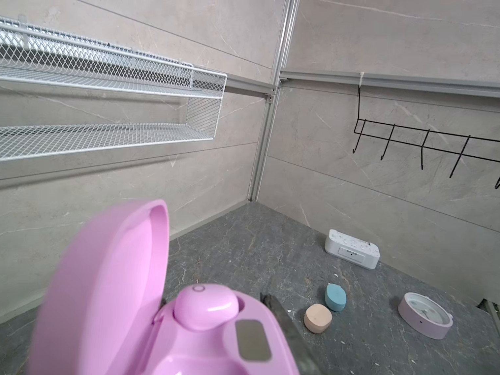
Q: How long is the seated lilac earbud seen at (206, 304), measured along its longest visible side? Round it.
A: about 2cm
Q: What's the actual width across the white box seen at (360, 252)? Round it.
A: about 7cm
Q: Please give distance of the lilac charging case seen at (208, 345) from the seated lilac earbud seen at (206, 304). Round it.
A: about 1cm
